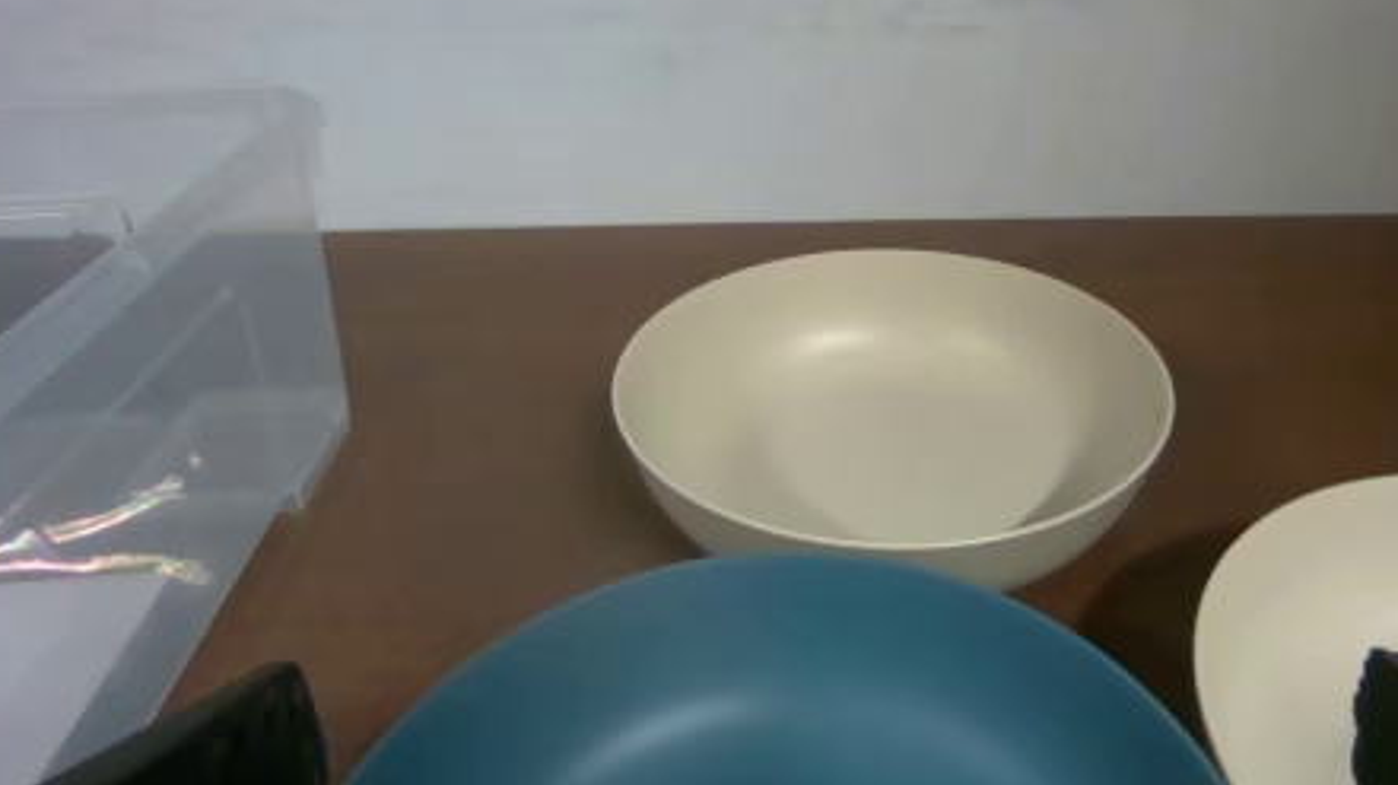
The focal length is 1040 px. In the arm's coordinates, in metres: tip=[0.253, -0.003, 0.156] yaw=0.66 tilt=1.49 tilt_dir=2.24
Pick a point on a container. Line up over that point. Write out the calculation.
Container: at (77, 411)
Where the gripper would land: below the image
Gap right in the image: about -0.182 m
Gap up in the image: about 0.142 m
Image right, in the arm's axes = (cos(yaw), sin(yaw)) = (cos(0.66), sin(0.66)) = (0.790, 0.613)
Image up, in the arm's axes = (-sin(yaw), cos(yaw)) = (-0.613, 0.790)
Move = gap right * image right + gap up * image up = -0.182 * (0.790, 0.613) + 0.142 * (-0.613, 0.790) = (-0.231, 0.001) m
New position = tip + move = (0.253, -0.003) + (-0.231, 0.001) = (0.022, -0.002) m
Length of the move = sqrt((-0.231)^2 + 0.001^2) = 0.231 m
Lined up already (within 0.02 m)? 0.231 >= 0.02, so no
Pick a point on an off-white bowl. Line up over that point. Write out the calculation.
Off-white bowl: at (891, 405)
Where the gripper would land: below the image
Gap right in the image: about 0.027 m
Gap up in the image: about 0.308 m
Image right, in the arm's axes = (cos(yaw), sin(yaw)) = (cos(0.66), sin(0.66)) = (0.790, 0.613)
Image up, in the arm's axes = (-sin(yaw), cos(yaw)) = (-0.613, 0.790)
Move = gap right * image right + gap up * image up = 0.027 * (0.790, 0.613) + 0.308 * (-0.613, 0.790) = (-0.167, 0.260) m
New position = tip + move = (0.253, -0.003) + (-0.167, 0.260) = (0.086, 0.257) m
Length of the move = sqrt((-0.167)^2 + 0.260^2) = 0.309 m
Lined up already (within 0.02 m)? 0.309 >= 0.02, so no
